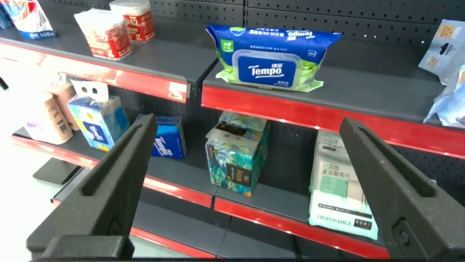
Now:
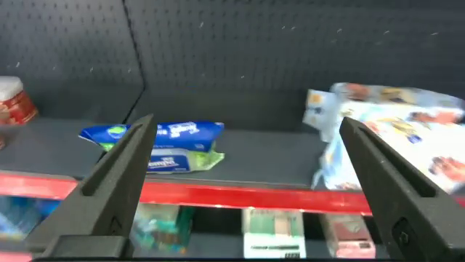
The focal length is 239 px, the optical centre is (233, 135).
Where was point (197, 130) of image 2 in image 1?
[313, 36]
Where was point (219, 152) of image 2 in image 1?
[319, 80]
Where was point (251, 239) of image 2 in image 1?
[320, 197]
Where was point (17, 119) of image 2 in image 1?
[141, 36]
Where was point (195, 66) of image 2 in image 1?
[298, 10]
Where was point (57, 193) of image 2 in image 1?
[170, 92]
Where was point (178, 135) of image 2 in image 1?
[294, 39]
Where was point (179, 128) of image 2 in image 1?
[296, 33]
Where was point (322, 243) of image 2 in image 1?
hidden
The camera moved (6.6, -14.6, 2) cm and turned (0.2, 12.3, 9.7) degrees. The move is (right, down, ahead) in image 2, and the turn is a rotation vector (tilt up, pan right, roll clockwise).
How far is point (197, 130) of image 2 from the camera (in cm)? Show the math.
In image 1: (313, 36)
Lens distortion: small
Corrected for the turn = (313, 36) rotated by (-0.2, -12.3, -9.7) degrees = (242, 33)
Shift in y = 33 − 130 = -97 px
Pixels from centre = 33 − 135 = -102 px
Depth = (focal length × move down − pixels from centre × move ahead) ÷ shift = (239 × (-14.6) − (-102) × 2) ÷ (-97) = (-3489.4 − (-204)) ÷ (-97) = -3285.4 ÷ (-97) = 33.9 cm
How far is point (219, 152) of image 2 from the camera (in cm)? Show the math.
In image 1: (319, 80)
Lens distortion: small
Corrected for the turn = (319, 80) rotated by (-0.2, -12.3, -9.7) degrees = (255, 75)
Shift in y = 75 − 152 = -77 px
Pixels from centre = 75 − 135 = -60 px
Depth = (focal length × move down − pixels from centre × move ahead) ÷ shift = (239 × (-14.6) − (-60) × 2) ÷ (-77) = (-3489.4 − (-120)) ÷ (-77) = -3369.4 ÷ (-77) = 43.8 cm
